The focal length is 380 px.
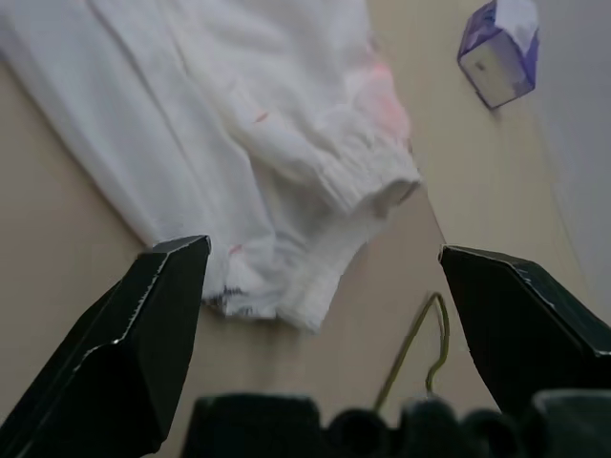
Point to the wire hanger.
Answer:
(445, 335)

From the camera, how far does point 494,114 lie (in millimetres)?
543

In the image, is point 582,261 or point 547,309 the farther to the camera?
point 582,261

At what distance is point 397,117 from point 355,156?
0.068 m

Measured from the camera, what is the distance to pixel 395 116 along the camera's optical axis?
0.240 metres

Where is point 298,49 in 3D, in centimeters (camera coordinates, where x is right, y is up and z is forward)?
(-0.3, 10.5, 22.3)

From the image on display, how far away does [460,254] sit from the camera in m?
0.092

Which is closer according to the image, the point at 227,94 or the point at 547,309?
the point at 547,309

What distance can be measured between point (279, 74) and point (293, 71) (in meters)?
0.012

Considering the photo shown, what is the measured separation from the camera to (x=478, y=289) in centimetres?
8.3

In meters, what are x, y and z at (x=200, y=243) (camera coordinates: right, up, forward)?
(-0.026, -0.004, 0.096)

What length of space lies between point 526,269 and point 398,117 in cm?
18.9

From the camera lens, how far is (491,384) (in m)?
0.078

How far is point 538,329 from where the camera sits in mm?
65

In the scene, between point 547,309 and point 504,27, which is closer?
point 547,309

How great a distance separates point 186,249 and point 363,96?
0.189 m

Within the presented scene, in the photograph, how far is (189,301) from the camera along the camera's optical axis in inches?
3.30

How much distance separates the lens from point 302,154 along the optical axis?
0.578 feet
